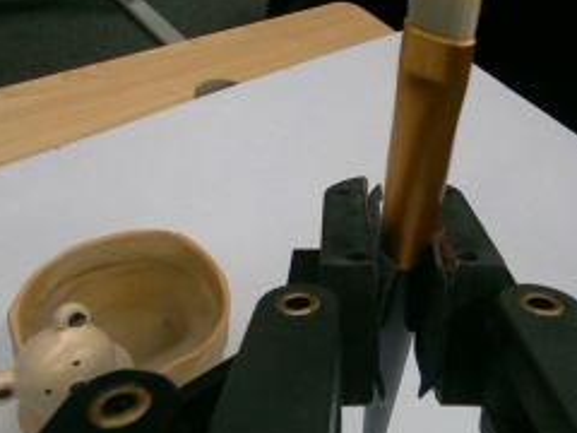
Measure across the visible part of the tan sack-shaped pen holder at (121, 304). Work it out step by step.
Physical size: about 7.7 cm
Edge pixels: (15, 355), (224, 280)
Apparent size = sqrt((224 - 15)^2 + (355 - 280)^2) = 222 px
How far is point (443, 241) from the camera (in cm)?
8.7
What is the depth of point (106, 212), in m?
0.313
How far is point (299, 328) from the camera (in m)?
0.067
